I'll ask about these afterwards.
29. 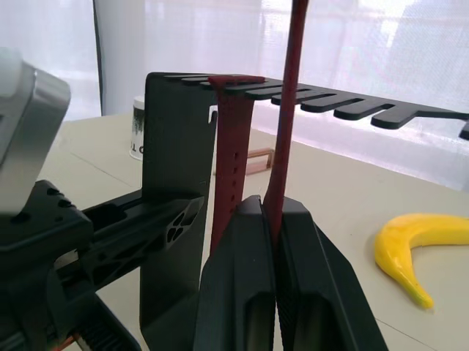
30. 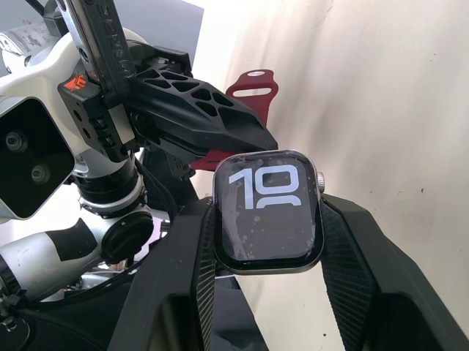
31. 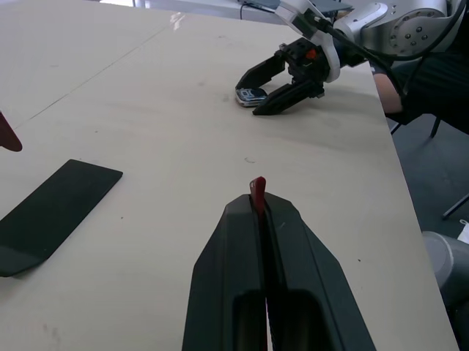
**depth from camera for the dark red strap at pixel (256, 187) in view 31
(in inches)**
3.4 inches

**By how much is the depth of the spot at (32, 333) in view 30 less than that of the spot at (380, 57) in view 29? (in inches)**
15.6 inches

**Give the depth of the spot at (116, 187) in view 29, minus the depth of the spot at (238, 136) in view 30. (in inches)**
10.2 inches

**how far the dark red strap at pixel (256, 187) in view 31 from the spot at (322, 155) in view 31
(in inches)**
9.2 inches

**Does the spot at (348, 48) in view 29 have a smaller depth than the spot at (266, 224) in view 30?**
no

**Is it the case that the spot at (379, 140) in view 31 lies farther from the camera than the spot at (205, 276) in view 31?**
yes

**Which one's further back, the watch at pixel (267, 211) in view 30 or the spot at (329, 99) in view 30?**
the spot at (329, 99) in view 30

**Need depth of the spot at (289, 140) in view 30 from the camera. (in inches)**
8.6 inches

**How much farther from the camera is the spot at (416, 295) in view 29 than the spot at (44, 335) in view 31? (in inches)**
3.5 inches

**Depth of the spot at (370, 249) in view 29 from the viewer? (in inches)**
12.3 inches

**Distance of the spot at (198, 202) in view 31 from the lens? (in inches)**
9.6 inches

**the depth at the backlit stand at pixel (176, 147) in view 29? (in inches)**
5.2 inches

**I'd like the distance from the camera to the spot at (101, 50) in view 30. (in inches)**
4.5 inches

